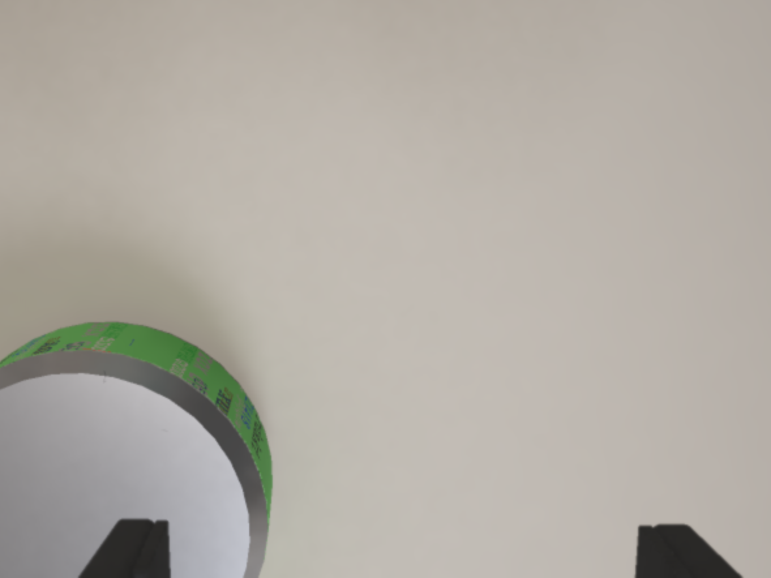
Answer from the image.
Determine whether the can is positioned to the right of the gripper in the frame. no
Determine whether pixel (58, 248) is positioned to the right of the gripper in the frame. no
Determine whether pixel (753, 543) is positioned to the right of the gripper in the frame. yes
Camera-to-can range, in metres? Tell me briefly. About 0.179 m from the camera.
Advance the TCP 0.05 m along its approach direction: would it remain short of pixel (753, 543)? yes
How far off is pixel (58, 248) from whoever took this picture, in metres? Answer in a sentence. Pixel (58, 248) sits about 0.205 m away.
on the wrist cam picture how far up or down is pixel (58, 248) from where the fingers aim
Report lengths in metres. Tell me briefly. A correction of 0.037 m up.
